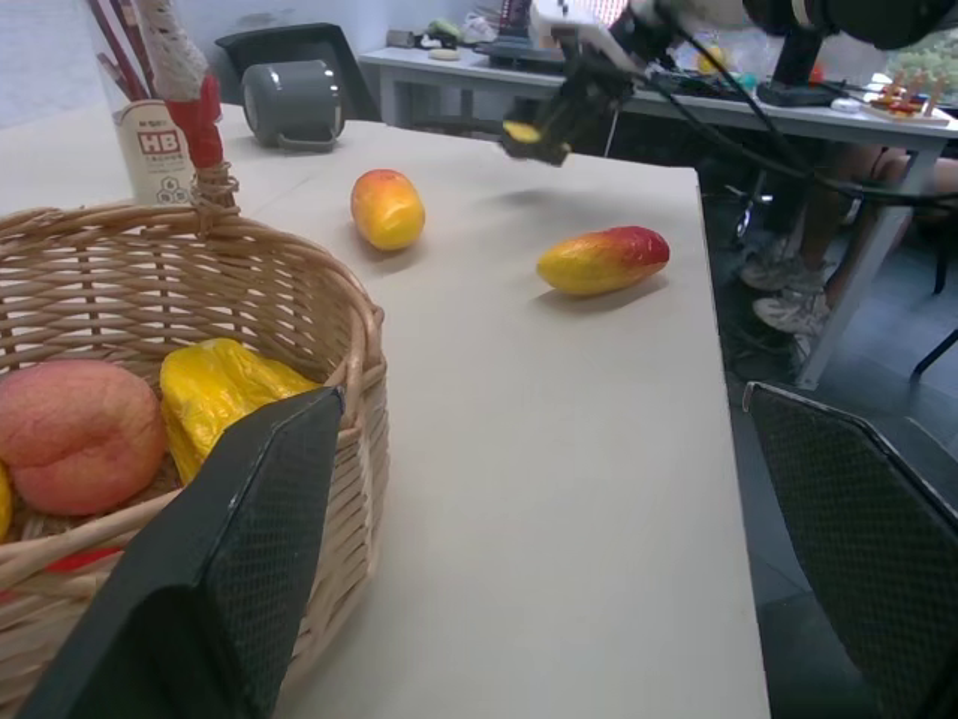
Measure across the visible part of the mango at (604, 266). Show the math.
Physical size: about 4.4 cm
Endpoints: (597, 232), (610, 291)
Size in the image = sqrt((610 - 597)^2 + (291 - 232)^2) = 60 px
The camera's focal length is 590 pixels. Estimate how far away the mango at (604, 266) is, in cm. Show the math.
Distance from the camera = focal length * physical size / size in the image = 590 * 4.4 / 60 = 43.3 cm
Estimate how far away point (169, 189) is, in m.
0.500
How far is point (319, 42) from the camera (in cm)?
107.8
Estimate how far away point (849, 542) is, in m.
0.074
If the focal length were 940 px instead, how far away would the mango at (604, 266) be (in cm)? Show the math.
Distance from the camera = focal length * physical size / size in the image = 940 * 4.4 / 60 = 68.9 cm
